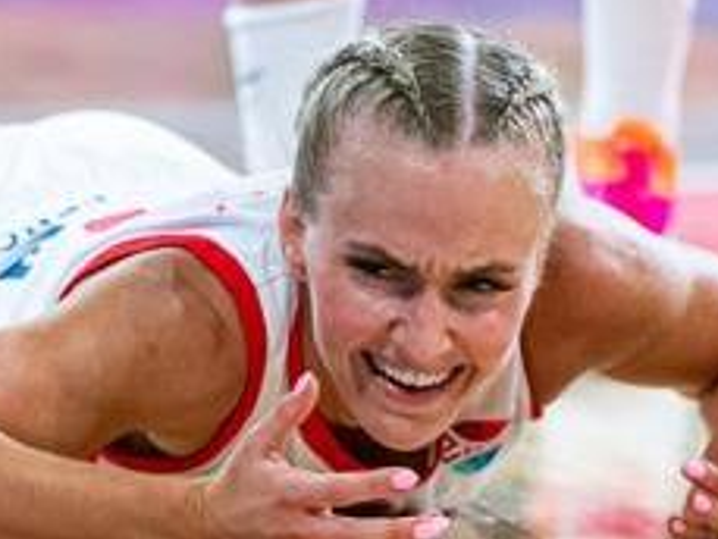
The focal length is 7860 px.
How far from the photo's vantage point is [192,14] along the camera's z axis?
56.5ft

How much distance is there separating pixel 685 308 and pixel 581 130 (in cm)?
229

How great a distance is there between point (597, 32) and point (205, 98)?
4439 millimetres

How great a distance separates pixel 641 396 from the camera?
9.42 metres

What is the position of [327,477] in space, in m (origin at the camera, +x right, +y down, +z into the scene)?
(-0.03, 0.18, 6.68)

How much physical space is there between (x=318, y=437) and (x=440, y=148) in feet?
1.59

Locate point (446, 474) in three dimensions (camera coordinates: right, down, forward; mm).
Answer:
(82, 192, 7338)

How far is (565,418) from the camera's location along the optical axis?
914 cm

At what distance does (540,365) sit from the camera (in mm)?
7555

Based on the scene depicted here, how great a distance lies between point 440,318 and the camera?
666cm

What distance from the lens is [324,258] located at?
675cm

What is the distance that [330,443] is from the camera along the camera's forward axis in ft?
23.2

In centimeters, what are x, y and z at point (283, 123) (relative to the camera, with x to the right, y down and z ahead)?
(-9, -18, 957)

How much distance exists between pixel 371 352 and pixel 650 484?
5.29 ft

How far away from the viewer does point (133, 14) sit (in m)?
17.0

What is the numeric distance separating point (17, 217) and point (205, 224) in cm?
77

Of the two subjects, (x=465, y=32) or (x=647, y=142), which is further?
(x=647, y=142)

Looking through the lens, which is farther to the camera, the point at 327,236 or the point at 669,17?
the point at 669,17

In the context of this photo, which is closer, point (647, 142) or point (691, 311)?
point (691, 311)

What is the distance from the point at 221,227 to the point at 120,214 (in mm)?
444

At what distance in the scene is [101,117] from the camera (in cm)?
853
